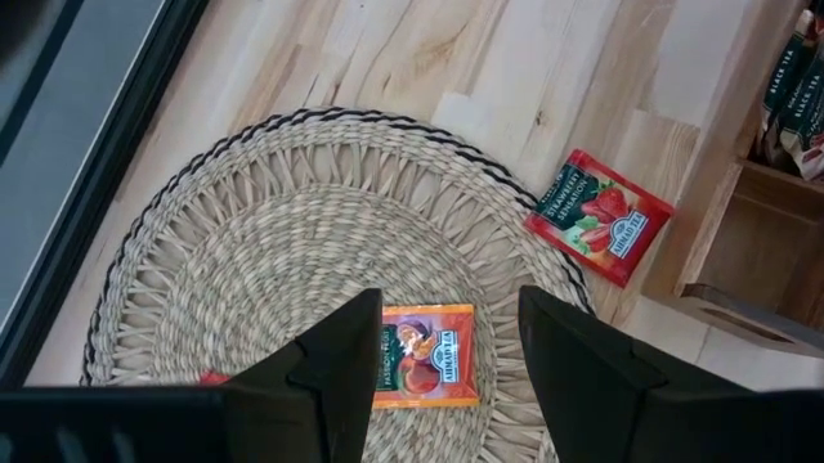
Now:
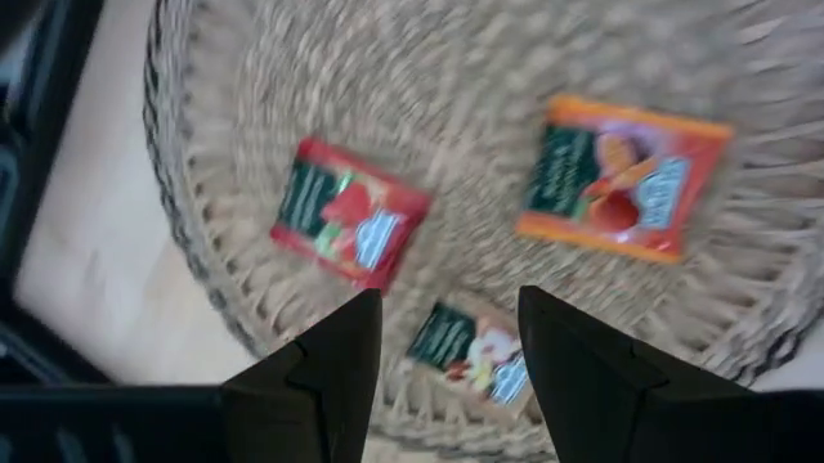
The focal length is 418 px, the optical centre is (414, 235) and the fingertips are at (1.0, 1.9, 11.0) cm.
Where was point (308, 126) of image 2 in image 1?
[207, 364]
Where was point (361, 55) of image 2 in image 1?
[238, 308]
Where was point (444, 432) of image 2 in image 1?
out of view
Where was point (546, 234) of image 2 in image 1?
[385, 405]
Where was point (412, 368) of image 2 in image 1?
out of view
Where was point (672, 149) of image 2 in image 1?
[443, 326]
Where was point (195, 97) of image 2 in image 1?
[124, 340]
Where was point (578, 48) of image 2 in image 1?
[369, 277]
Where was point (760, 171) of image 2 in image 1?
[504, 326]
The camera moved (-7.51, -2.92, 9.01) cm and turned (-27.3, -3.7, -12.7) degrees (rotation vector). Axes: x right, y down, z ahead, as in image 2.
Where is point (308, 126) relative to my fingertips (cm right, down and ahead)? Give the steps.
In image 1: (207, 364)
Lens distortion: small
Corrected for the turn = (207, 364) rotated by (27.3, 3.7, 12.7) degrees = (240, 117)
Disparity in x = 240 - 308 = -68 px
Pixels from centre = 240 - 414 = -174 px
Depth = (focal length * move right - pixels from centre * move ahead) / disparity = (418 * (-7.51) - (-174) * 9.01) / (-68) = (-3139.18 - (-1567.74)) / (-68) = -1571.44 / (-68) = 23.1 cm
Right of the camera = (x - centre x) * depth / focal length = (308 - 414) * 23.1 / 418 = -5.9 cm
Down from the camera = (y - centre y) * depth / focal length = (126 - 235) * 23.1 / 418 = -6.0 cm
Offset = (right, down, depth) - fingertips = (-5.9, -6.0, 23.1) - (1.0, 1.9, 11.0) = (-6.9, -7.9, 12.1) cm
Between the fingers? no
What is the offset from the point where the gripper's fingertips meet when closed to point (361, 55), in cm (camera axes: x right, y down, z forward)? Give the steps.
In image 1: (238, 308)
Lens distortion: small
Corrected for the turn = (238, 308) rotated by (27.3, 3.7, 12.7) degrees = (272, 66)
Disparity in x = 272 - 361 = -89 px
Pixels from centre = 272 - 414 = -142 px
Depth = (focal length * move right - pixels from centre * move ahead) / disparity = (418 * (-7.51) - (-142) * 9.01) / (-89) = (-3139.18 - (-1279.42)) / (-89) = -1859.76 / (-89) = 20.9 cm
Right of the camera = (x - centre x) * depth / focal length = (361 - 414) * 20.9 / 418 = -2.6 cm
Down from the camera = (y - centre y) * depth / focal length = (55 - 235) * 20.9 / 418 = -9.0 cm
Offset = (right, down, depth) - fingertips = (-2.6, -9.0, 20.9) - (1.0, 1.9, 11.0) = (-3.6, -10.9, 9.9) cm
Between the fingers? no
